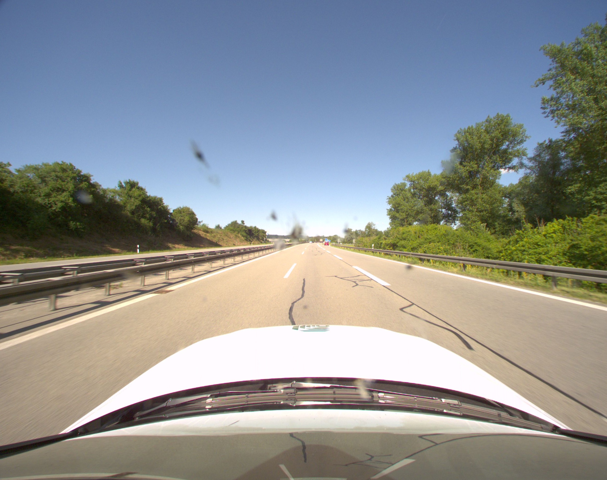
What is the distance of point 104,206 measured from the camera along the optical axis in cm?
3068

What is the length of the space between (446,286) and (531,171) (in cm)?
5957

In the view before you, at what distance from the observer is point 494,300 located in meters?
5.67

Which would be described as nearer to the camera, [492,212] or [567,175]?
[567,175]

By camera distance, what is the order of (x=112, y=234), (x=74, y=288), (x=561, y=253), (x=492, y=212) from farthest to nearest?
1. (x=492, y=212)
2. (x=112, y=234)
3. (x=561, y=253)
4. (x=74, y=288)

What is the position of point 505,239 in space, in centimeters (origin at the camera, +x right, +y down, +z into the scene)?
(1895, 10, 2172)

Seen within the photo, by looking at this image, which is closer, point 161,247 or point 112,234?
point 112,234

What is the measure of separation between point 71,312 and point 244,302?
12.0ft

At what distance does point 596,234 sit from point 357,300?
1510 centimetres

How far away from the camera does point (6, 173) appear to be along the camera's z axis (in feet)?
80.9

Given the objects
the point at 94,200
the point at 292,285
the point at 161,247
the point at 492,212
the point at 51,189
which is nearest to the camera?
the point at 292,285

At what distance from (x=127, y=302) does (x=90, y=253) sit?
85.6ft

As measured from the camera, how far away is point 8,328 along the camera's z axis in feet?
13.4

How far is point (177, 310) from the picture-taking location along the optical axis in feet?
16.7

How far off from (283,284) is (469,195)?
229ft

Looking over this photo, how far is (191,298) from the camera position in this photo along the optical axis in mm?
6258

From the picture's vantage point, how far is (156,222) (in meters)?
38.8

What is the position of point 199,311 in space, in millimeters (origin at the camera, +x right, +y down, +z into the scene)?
(-2404, 1593, 5047)

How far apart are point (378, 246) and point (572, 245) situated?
139 feet

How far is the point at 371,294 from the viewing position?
6.39m

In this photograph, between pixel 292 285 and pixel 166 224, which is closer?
pixel 292 285

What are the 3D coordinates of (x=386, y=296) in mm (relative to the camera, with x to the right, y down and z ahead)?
(2129, 1530, 6123)

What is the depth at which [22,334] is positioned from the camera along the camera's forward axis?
384 cm
